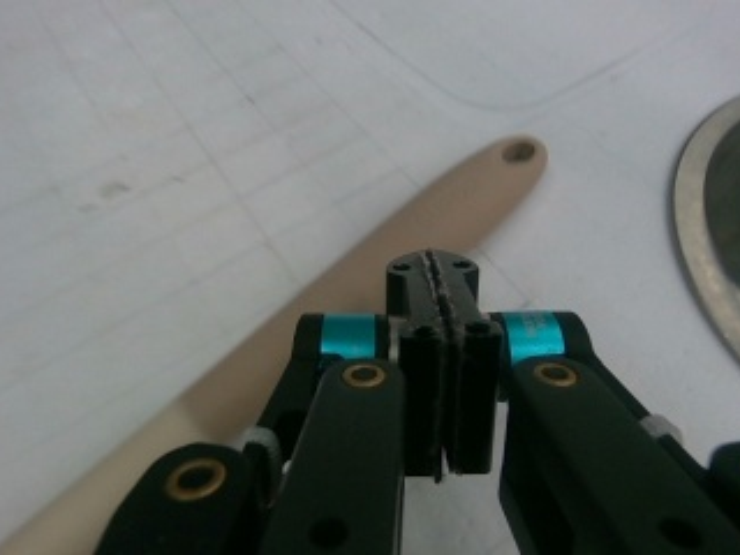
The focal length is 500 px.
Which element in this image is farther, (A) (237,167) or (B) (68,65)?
(B) (68,65)

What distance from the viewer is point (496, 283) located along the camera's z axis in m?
0.138

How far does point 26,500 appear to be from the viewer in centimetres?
11.4

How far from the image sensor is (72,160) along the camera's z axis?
0.551 ft

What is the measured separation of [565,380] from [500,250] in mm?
82

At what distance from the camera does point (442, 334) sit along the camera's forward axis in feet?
0.244

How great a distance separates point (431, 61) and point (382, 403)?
0.525ft

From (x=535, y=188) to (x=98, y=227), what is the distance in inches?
5.27

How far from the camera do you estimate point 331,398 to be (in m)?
0.062

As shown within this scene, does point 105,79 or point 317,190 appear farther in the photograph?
point 105,79

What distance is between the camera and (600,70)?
0.182 metres

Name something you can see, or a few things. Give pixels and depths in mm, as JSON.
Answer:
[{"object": "handle", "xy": [428, 220], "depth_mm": 138}]

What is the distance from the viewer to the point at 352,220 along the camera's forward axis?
15.0 centimetres

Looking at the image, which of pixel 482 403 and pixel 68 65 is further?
pixel 68 65

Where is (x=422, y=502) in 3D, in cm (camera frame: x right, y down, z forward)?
(1.1, 5.0, 11.0)

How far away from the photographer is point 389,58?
0.189m

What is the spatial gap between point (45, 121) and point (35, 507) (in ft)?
0.434

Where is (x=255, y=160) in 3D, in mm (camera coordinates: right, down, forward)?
(-37, -38, 164)
